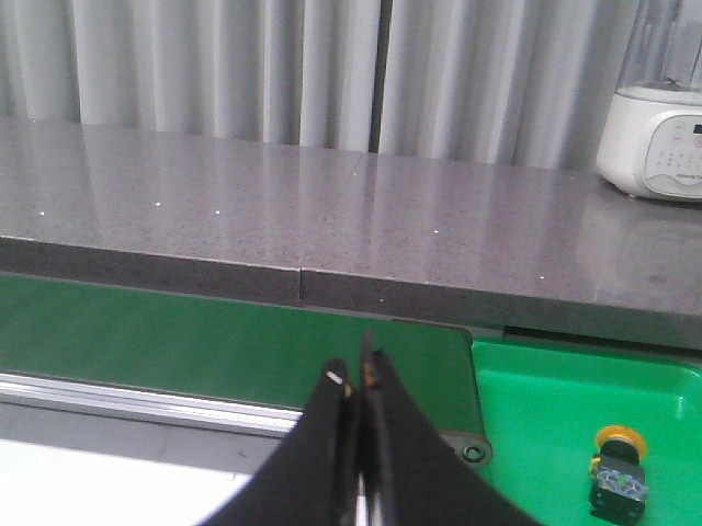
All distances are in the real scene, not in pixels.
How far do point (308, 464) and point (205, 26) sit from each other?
4.001 ft

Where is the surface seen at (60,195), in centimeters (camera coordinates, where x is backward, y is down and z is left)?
(-75.4, -7.6, 39.6)

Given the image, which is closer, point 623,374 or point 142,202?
point 623,374

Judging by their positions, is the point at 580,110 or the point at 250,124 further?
the point at 250,124

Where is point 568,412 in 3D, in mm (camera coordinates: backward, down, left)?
(-538, 161, -219)

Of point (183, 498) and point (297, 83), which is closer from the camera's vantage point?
point (183, 498)

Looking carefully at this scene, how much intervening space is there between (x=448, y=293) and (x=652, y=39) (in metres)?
0.798

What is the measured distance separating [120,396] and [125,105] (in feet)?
3.250

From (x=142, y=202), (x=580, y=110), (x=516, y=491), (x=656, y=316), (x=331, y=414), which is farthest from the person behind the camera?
(x=580, y=110)

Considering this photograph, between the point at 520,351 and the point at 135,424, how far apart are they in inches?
15.29

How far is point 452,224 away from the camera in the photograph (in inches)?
29.93

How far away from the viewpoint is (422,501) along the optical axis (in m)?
0.065

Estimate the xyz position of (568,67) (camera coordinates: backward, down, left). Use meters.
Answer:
(-1.088, -0.365, -0.442)

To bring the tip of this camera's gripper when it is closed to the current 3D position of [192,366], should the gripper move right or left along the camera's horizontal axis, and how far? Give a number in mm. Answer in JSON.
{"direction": "left", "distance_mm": 131}

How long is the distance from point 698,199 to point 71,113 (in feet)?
4.254

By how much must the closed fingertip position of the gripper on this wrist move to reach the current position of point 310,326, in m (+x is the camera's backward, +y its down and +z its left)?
(-0.400, 0.041, 0.038)

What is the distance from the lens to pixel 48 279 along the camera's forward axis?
0.621 meters

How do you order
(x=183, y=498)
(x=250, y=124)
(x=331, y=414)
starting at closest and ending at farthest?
(x=331, y=414) < (x=183, y=498) < (x=250, y=124)

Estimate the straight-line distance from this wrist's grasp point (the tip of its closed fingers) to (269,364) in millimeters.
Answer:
353

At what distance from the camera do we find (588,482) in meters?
0.458

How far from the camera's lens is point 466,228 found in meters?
0.750

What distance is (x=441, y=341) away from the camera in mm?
508

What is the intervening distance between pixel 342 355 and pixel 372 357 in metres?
0.369

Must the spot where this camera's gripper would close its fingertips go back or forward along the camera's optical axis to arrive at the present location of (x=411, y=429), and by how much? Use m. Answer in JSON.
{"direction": "back", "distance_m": 0.034}

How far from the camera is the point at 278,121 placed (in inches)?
46.99

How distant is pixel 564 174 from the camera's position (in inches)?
43.62

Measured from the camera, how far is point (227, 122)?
47.19 inches
